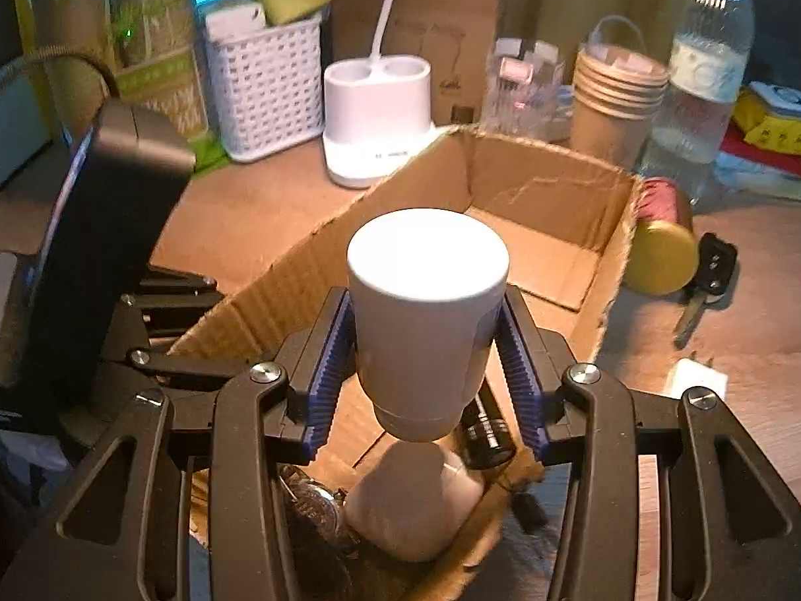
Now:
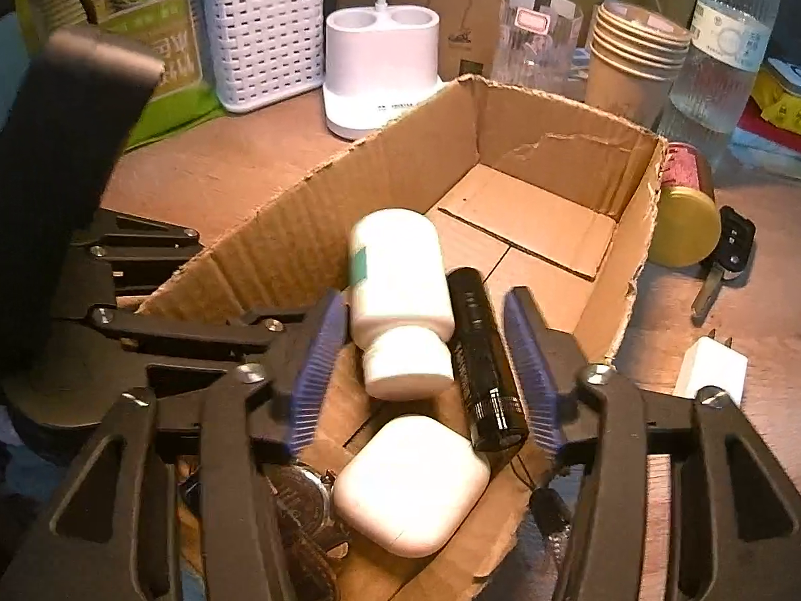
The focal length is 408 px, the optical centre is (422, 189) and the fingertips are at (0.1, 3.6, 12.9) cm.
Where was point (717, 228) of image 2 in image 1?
[694, 257]
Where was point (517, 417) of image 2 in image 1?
[506, 437]
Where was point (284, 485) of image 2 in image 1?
[301, 500]
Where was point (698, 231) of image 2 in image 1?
[676, 261]
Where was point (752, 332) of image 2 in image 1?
[735, 351]
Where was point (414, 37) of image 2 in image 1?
[407, 88]
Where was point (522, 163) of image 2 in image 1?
[511, 205]
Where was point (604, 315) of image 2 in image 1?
[584, 344]
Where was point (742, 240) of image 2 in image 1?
[723, 264]
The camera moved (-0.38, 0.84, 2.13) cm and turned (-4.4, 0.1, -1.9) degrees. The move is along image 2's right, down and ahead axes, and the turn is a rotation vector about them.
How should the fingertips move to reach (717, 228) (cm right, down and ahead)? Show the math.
Same point in image 1: (694, 257)
Lens distortion: too large to triangulate
Depth by eye ≈ 18.7 cm
Right of the camera ≈ 16.8 cm
Down from the camera ≈ 2.2 cm
From the fingertips = (right, down, depth) - fingertips = (16.8, 2.2, 18.7) - (0.1, 3.6, 12.9) = (16.7, -1.4, 5.8) cm
Between the fingers? no
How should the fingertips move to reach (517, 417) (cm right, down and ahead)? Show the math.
Same point in image 1: (506, 437)
Lens distortion: large, but it has little effect on this depth
Corrected for the turn = (506, 437) rotated by (4.4, -0.1, 1.9) degrees = (494, 398)
Disparity in x = 494 - 517 = -23 px
Pixels from centre = 494 - 422 = 72 px
Depth = (focal length * move right - pixels from centre * move ahead) / disparity = (408 * (-0.38) - 72 * 2.13) / (-23) = (-155.04 - 153.36) / (-23) = -308.4 / (-23) = 13.4 cm
Right of the camera ≈ 3.6 cm
Down from the camera ≈ 8.7 cm
From the fingertips = (right, down, depth) - fingertips = (3.6, 8.7, 13.4) - (0.1, 3.6, 12.9) = (3.5, 5.1, 0.5) cm
Between the fingers? no
